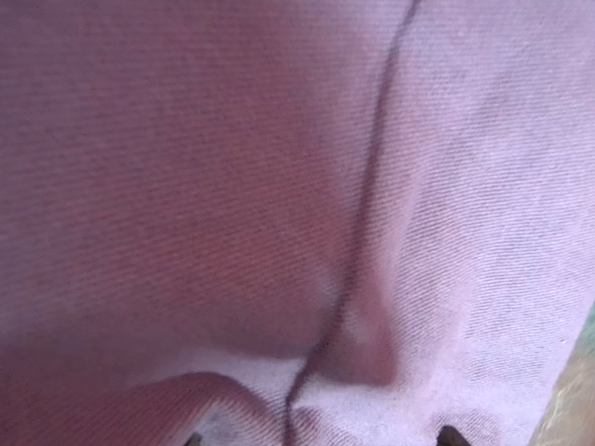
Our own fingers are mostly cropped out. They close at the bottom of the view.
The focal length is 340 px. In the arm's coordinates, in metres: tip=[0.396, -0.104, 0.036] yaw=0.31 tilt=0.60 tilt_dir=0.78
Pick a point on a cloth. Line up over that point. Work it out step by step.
Cloth: pixel (240, 202)
Where the gripper would land: (290, 409)
Gap right in the picture ≈ -0.012 m
Gap up in the picture ≈ 0.064 m
Picture right, in the arm's axes = (cos(yaw), sin(yaw)) = (cos(0.31), sin(0.31)) = (0.952, 0.305)
Picture up, in the arm's axes = (-sin(yaw), cos(yaw)) = (-0.305, 0.952)
Move = gap right × picture right + gap up × picture up = -0.012 × (0.952, 0.305) + 0.064 × (-0.305, 0.952) = (-0.031, 0.057) m
Goal = tip + move = (0.396, -0.104) + (-0.031, 0.057) = (0.365, -0.047) m
Distance to move = √((-0.031)² + 0.057²) = 0.065 m
Already lined up (within 0.02 m)? 0.065 ≥ 0.02, so no
